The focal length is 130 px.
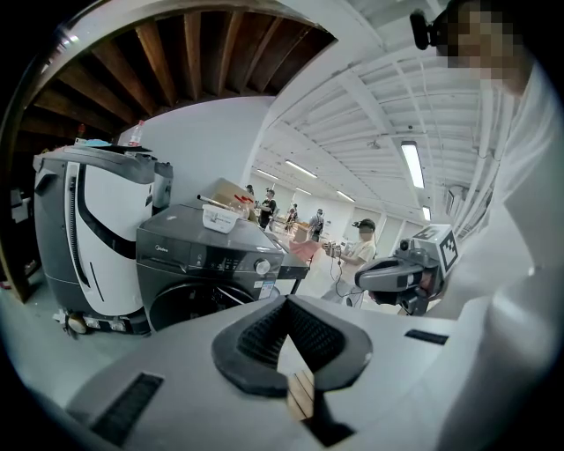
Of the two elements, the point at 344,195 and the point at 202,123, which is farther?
the point at 344,195

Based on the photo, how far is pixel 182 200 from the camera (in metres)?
1.416

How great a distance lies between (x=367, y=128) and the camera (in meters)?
1.522

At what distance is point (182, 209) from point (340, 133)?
8.429 feet

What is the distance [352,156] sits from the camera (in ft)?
8.245

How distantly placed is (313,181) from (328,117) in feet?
11.101

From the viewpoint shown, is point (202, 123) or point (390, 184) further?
point (390, 184)

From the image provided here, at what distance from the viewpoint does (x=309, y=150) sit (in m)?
2.965

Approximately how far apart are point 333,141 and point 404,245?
9.331ft

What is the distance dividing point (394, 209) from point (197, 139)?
5.913 metres

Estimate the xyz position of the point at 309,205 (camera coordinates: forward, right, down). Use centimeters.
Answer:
(576.8, 113.7, -95.5)

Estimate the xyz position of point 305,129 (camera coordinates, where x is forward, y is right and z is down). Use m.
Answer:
(2.242, 0.417, -1.931)

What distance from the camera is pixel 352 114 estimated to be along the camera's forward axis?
138.8 centimetres

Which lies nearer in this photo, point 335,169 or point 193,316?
point 193,316

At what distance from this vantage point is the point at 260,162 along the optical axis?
4855 millimetres

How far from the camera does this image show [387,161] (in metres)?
2.040

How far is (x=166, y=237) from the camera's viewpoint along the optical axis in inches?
13.98
